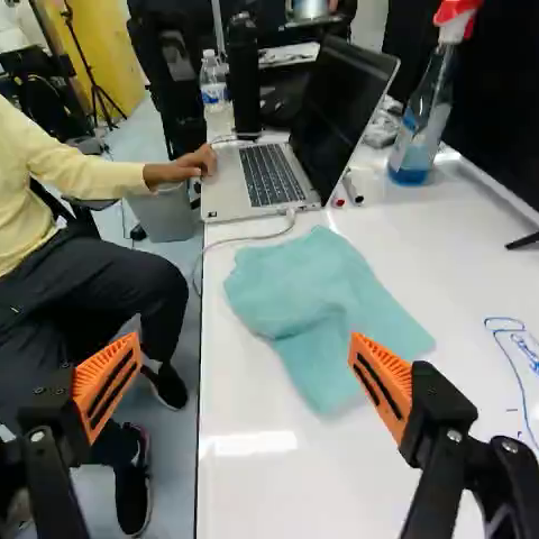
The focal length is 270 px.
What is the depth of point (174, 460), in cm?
91.3
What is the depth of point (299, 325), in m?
0.297
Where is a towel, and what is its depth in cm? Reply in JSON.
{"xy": [305, 291], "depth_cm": 33.3}
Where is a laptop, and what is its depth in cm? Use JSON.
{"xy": [261, 179], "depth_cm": 56.6}
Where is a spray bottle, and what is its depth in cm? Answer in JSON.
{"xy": [428, 107], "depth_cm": 44.1}
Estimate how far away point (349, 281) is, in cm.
34.7
